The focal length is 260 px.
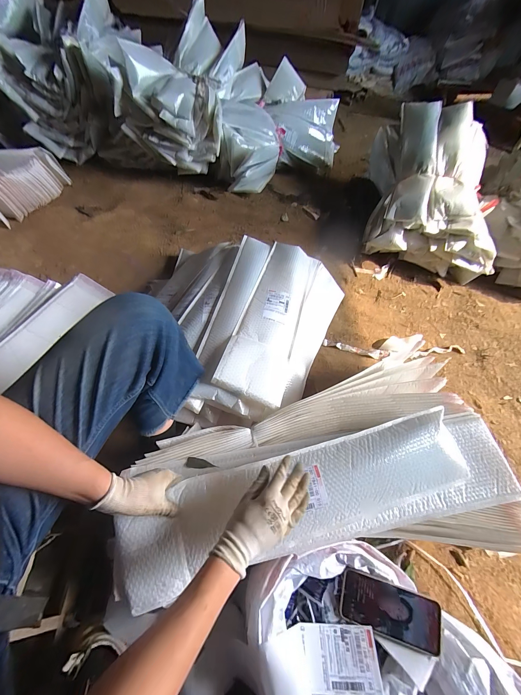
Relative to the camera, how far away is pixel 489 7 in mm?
1549

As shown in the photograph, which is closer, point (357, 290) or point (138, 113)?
point (357, 290)

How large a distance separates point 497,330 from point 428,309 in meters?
0.256

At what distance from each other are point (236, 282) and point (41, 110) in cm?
147.7

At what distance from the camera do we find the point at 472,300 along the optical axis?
3.555ft

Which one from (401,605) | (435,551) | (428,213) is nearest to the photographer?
(401,605)

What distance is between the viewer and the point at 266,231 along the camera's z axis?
1263 mm

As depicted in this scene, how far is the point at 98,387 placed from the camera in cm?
39.8

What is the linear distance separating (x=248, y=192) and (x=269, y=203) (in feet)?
0.404

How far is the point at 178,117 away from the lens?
119.5 cm

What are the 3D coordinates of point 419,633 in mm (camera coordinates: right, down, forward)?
(268, 482, 442)

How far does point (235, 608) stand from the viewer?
21.83 inches

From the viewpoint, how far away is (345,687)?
411mm

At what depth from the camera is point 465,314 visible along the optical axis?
3.410 ft

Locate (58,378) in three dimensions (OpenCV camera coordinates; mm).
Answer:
(-294, 45, 383)

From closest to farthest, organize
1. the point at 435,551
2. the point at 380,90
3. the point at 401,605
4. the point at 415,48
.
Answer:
1. the point at 401,605
2. the point at 435,551
3. the point at 415,48
4. the point at 380,90

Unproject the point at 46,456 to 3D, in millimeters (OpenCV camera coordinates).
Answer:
(-288, 146, 354)

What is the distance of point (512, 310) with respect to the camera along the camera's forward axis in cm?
106.0

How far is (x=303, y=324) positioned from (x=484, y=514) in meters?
0.601

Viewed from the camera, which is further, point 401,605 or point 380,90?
point 380,90

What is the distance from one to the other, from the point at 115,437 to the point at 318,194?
55.85 inches

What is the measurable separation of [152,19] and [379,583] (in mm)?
2598

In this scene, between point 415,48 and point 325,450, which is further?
point 415,48
